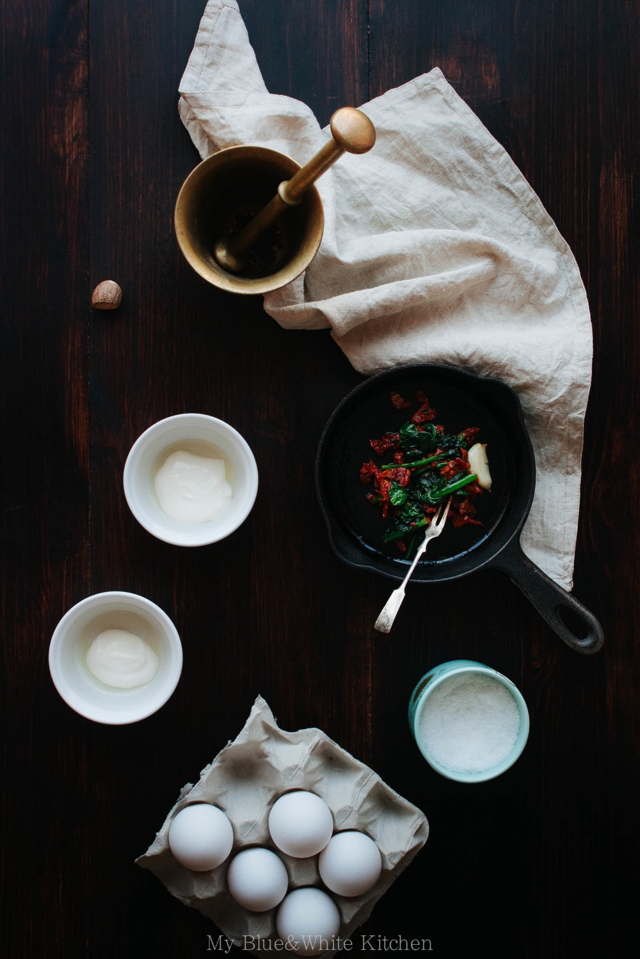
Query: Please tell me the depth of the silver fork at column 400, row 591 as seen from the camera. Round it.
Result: 55 cm
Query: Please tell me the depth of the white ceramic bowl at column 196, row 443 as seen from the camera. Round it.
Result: 58 cm
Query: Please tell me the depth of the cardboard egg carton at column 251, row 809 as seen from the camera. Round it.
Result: 57 cm
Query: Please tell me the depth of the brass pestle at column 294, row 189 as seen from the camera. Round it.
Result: 50 cm
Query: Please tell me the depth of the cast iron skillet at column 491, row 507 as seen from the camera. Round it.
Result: 60 cm
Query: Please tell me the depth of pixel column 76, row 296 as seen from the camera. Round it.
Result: 60 cm
